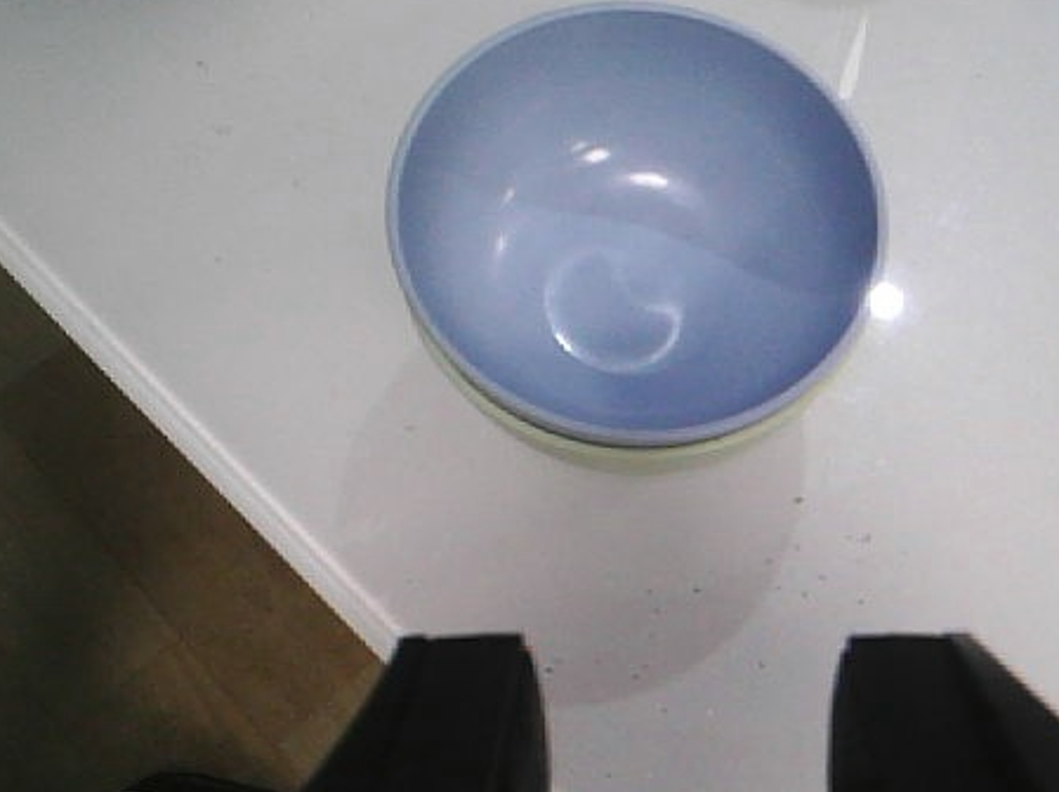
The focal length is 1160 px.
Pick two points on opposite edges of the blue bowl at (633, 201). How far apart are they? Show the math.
Real size ≈ 13.3 cm
Opposite edges: (390, 225), (878, 225)
Size in pixels = 878 − 390 = 488 px
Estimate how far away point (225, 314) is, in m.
0.379
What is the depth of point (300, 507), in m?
0.352
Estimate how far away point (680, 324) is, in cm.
36.5
